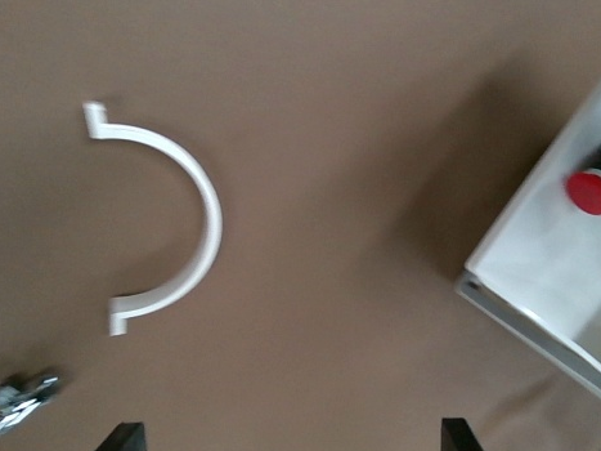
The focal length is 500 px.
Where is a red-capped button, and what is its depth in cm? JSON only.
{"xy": [588, 188], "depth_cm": 38.8}
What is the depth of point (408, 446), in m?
0.65
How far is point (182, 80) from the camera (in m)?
0.40
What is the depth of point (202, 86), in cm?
40.2
